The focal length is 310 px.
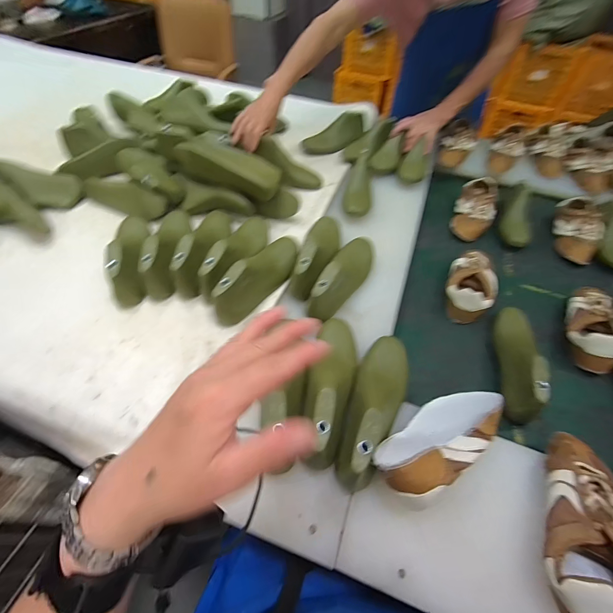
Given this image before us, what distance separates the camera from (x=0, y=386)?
50.3 cm

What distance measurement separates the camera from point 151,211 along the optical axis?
29.05 inches

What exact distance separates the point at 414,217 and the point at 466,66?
1.780ft

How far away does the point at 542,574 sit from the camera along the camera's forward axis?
1.243 ft

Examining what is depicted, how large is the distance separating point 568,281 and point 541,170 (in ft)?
1.769

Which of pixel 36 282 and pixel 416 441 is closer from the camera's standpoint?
pixel 416 441

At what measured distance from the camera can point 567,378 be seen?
62.1 cm

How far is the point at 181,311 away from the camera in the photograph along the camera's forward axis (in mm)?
613

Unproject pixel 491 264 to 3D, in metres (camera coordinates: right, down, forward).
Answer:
(0.455, -0.104, 0.762)

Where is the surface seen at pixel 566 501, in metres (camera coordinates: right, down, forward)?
(0.334, 0.251, 0.398)

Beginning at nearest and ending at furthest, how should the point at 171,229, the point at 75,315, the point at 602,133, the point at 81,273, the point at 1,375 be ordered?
the point at 1,375
the point at 75,315
the point at 81,273
the point at 171,229
the point at 602,133

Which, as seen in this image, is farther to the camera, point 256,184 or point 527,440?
point 256,184

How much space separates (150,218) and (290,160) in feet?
1.292

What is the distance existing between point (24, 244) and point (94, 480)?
766 millimetres

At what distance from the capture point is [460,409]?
1.545ft

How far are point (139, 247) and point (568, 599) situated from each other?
79.1 cm

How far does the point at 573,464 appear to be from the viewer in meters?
0.436

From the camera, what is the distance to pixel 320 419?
1.333 ft

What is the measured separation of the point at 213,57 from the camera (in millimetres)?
2065

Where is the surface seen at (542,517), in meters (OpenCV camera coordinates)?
(0.308, 0.276, 0.405)

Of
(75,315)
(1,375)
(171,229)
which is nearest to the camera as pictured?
(1,375)

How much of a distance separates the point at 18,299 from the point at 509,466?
904 mm

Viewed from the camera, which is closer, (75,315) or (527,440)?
(527,440)
